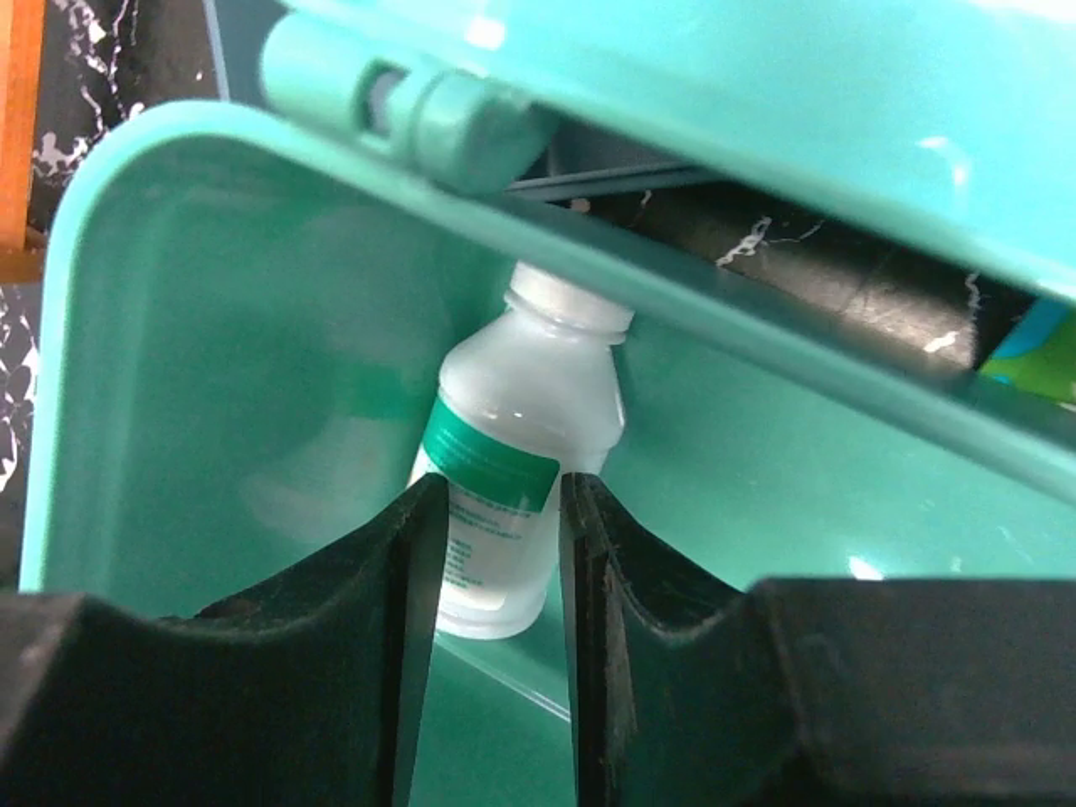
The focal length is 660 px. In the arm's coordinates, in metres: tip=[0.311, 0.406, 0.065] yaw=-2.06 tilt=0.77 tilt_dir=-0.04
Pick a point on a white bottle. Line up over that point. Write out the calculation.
White bottle: at (528, 411)
Going straight down, the gripper lands at: (503, 484)
Gap right in the image: about 0.005 m
Gap up in the image: about 0.018 m
Image right, in the arm's axes = (cos(yaw), sin(yaw)) = (cos(-2.06), sin(-2.06)) = (-0.470, -0.883)
Image up, in the arm's axes = (-sin(yaw), cos(yaw)) = (0.883, -0.470)
Move = gap right * image right + gap up * image up = 0.005 * (-0.470, -0.883) + 0.018 * (0.883, -0.470) = (0.014, -0.013) m
New position = tip + move = (0.311, 0.406) + (0.014, -0.013) = (0.325, 0.393) m
Length of the move = sqrt(0.014^2 + (-0.013)^2) = 0.019 m
Lined up to begin with (within 0.02 m)? 0.019 < 0.02, so yes
